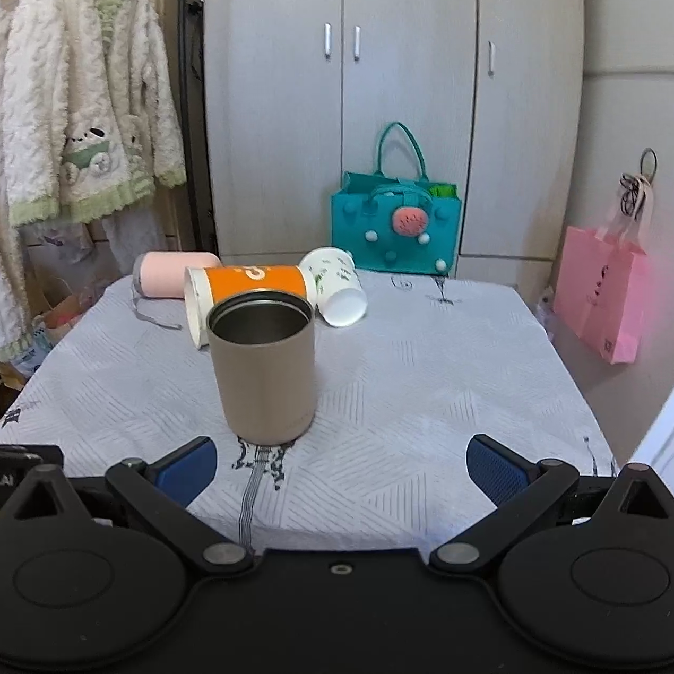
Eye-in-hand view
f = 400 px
**To grasp the brown cup, what opening width is needed (m)? Round it. Return JSON.**
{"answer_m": 0.07}

**Of the two, the teal felt bag at [394, 224] and the brown cup, which one is farther back? Return JSON.**
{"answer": "teal felt bag"}

**Length of the brown cup (longest side) (m)? Round it. Return JSON.**
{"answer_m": 0.12}

